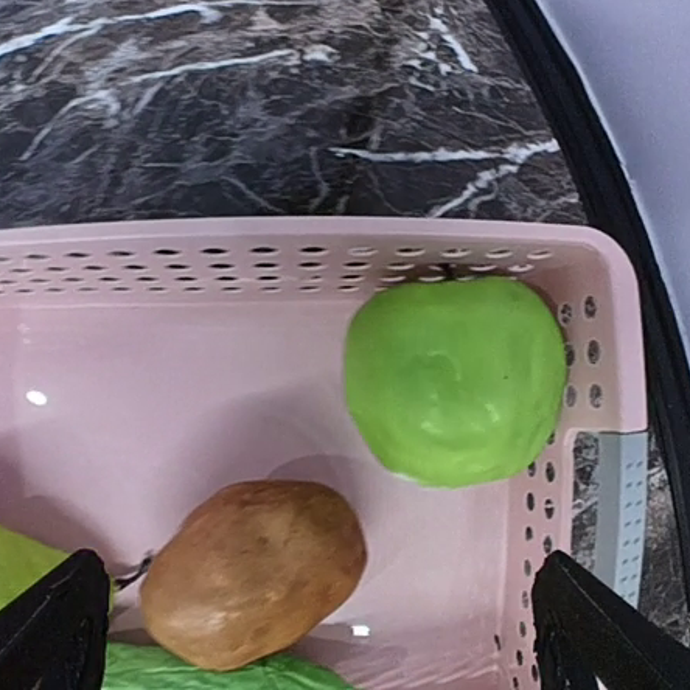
The pink basket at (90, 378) sits 16.1 cm from the gripper's fingertips.
The round green fruit at (456, 372) lies ahead of the gripper tips, along the gripper axis, by 6.8 cm.
The round green fruit at (456, 372) is positioned to the gripper's right.
